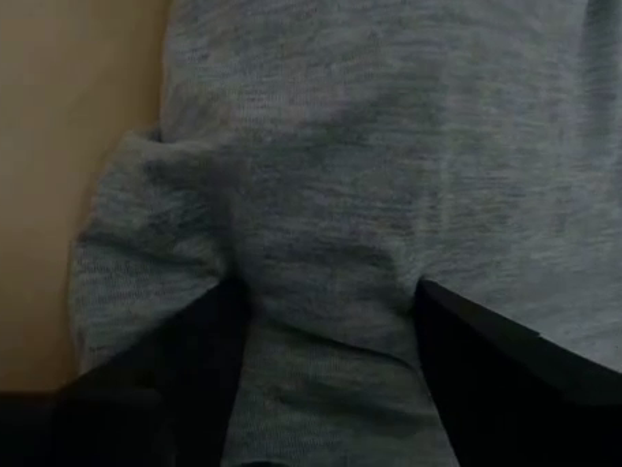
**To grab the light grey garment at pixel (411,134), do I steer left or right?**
right

